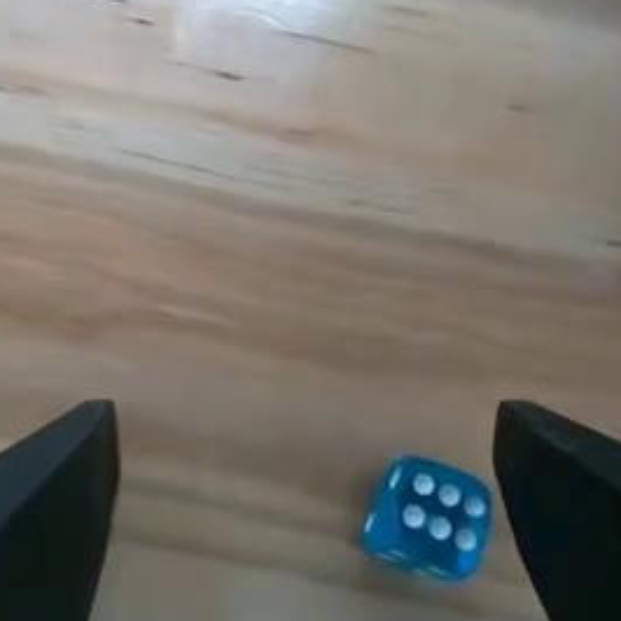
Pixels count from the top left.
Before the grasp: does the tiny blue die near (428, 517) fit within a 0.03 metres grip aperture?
Yes.
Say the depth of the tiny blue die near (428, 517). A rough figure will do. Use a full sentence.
The depth of the tiny blue die near (428, 517) is 11 centimetres.
